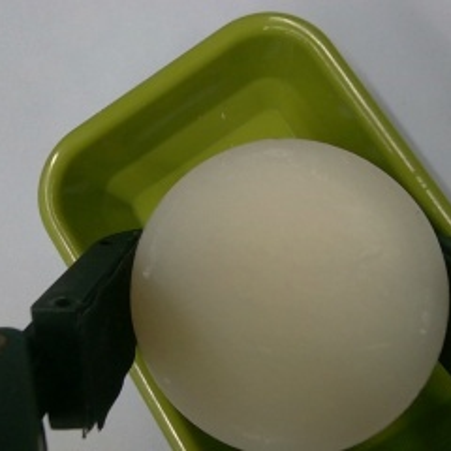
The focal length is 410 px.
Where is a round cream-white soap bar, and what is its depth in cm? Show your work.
Location: (292, 279)
Edge pixels: (132, 295), (446, 295)
Size in pixels = 446 - 132 = 314 px
Actual size ~ 5.3 cm
Depth = focal length * actual size / size in pixels = 410 * 5.3 / 314 = 6.9 cm
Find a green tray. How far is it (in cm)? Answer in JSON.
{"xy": [264, 83], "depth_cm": 12.5}
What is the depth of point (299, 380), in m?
0.064
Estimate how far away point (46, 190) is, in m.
0.110
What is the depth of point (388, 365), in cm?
6.4
